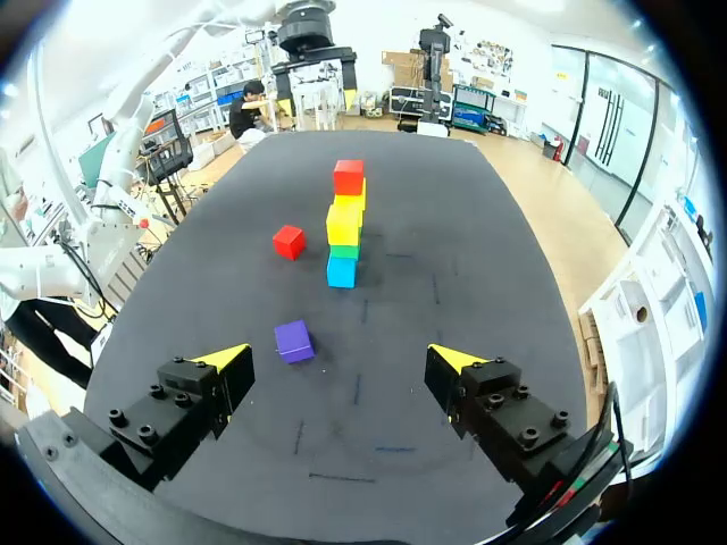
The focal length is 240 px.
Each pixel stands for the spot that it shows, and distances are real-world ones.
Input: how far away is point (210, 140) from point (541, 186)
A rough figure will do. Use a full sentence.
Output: Measured point to point, point (541, 186) and point (210, 140) are 431 centimetres apart.
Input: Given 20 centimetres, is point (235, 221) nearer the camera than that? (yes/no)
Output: no
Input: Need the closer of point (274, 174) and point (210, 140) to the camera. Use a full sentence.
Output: Looking at point (274, 174) and point (210, 140), what sits nearer the lens is point (274, 174).
